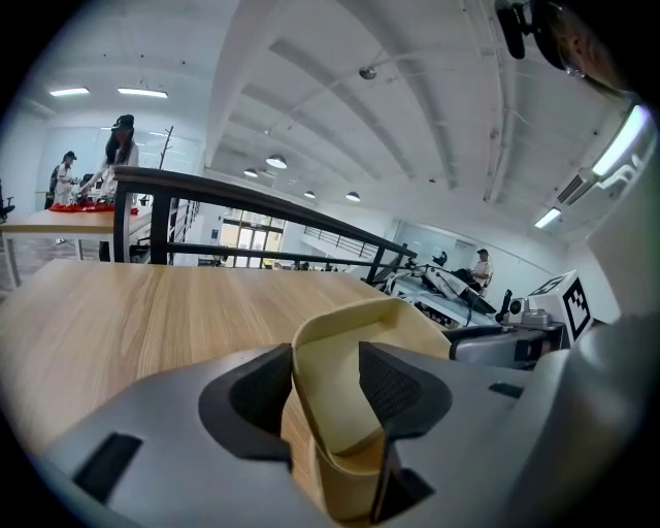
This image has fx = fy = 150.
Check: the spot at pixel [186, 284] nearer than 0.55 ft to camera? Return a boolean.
False
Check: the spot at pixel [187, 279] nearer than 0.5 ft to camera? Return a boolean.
False
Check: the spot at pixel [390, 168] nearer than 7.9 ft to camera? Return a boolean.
False
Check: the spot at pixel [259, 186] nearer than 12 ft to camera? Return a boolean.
False
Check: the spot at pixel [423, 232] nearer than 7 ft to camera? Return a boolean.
False
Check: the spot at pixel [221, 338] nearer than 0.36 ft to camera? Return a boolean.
False
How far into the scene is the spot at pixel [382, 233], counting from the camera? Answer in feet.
It's about 19.3 ft away.
